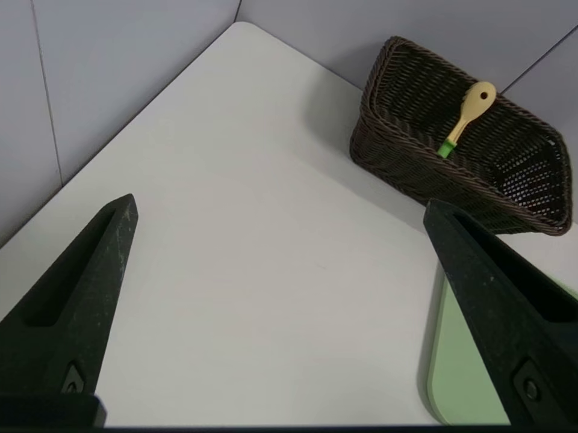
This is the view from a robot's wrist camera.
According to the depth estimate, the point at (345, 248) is 47 centimetres from the camera.
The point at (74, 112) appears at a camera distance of 34 centimetres.
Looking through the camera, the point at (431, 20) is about 54 centimetres away.
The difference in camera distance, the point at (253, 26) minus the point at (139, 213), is 24 centimetres.
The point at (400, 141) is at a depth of 45 centimetres.
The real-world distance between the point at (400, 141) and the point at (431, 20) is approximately 21 centimetres.
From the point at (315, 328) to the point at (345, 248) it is 11 centimetres.
